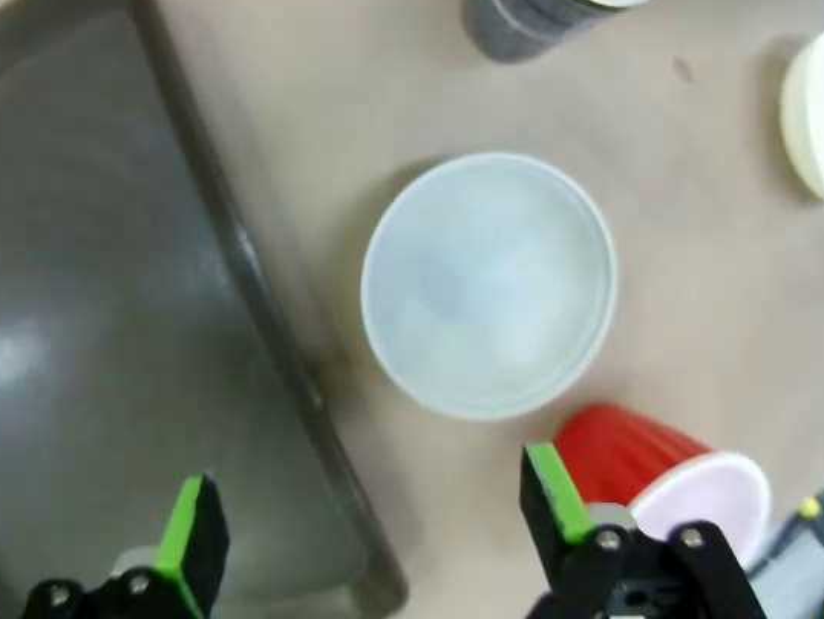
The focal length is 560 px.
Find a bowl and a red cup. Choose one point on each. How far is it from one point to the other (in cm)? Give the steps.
Bowl: at (489, 273), depth ≈ 28.3 cm
Red cup: at (614, 451), depth ≈ 24.1 cm
Difference across the image ≈ 10.6 cm
Depth difference = 28.3 − 24.1 = 4.2 cm
Straight-line distance = √(difference across the image² + depth difference²) = √(10.6² + 4.2²) = 11.4 cm
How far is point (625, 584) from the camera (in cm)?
8.8
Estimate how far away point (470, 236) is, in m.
0.279
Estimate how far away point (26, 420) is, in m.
0.257
